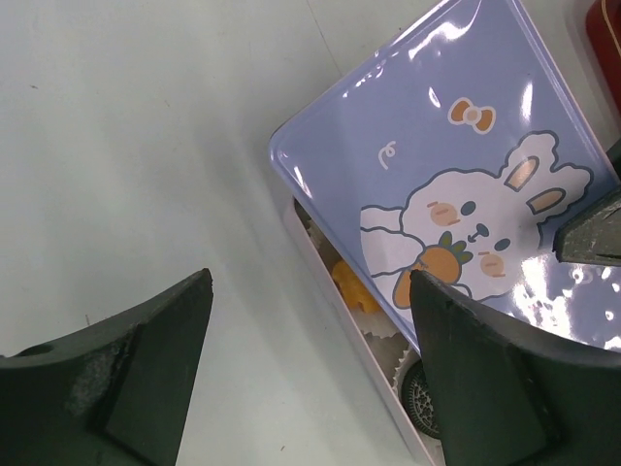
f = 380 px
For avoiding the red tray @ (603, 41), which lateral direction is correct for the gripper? left
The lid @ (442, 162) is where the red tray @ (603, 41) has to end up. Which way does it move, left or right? left
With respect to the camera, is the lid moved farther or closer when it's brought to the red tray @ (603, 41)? farther
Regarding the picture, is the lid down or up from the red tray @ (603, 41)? down
